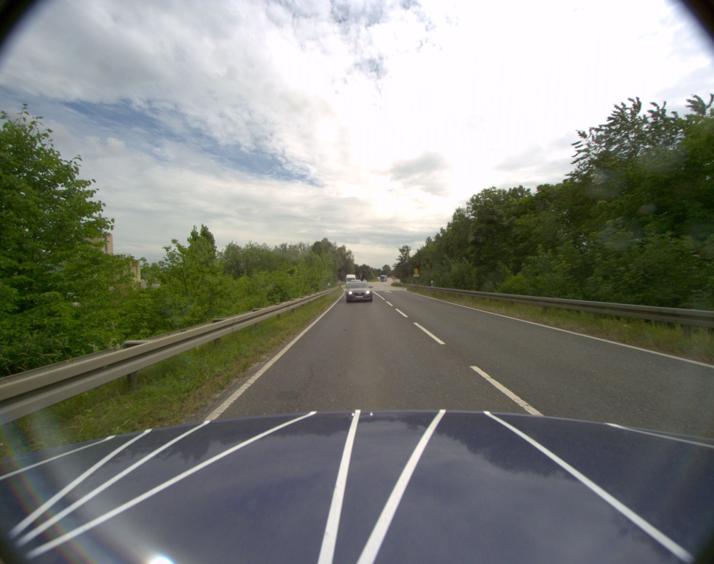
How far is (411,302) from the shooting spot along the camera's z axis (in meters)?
17.2

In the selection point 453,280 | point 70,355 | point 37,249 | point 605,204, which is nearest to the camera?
point 70,355

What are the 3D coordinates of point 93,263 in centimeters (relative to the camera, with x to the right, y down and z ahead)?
(-528, -43, 500)

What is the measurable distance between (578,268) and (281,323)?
1250 centimetres

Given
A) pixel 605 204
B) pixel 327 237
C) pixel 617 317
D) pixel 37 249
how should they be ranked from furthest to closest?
pixel 327 237 → pixel 605 204 → pixel 617 317 → pixel 37 249

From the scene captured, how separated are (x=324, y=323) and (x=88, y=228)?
6.81 metres

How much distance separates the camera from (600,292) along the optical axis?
9133mm

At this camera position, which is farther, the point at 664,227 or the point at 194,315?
the point at 664,227

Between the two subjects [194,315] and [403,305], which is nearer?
[194,315]

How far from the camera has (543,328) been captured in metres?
7.78

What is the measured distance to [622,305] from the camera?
805cm

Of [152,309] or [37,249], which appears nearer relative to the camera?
[37,249]

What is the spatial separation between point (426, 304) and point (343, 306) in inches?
204

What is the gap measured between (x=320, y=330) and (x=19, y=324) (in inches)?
243

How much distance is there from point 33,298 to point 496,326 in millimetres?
11060

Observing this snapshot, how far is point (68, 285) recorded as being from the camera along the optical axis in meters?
4.19

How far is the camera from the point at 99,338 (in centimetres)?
428

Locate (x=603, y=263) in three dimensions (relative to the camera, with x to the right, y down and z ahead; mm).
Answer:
(8955, -758, 9176)

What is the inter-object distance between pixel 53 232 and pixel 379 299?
17940 mm

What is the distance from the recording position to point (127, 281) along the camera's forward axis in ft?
18.3

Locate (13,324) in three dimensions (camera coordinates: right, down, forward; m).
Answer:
(-5.52, 0.64, 4.02)

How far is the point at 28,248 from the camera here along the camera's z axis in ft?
14.2

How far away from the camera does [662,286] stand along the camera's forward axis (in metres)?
8.47
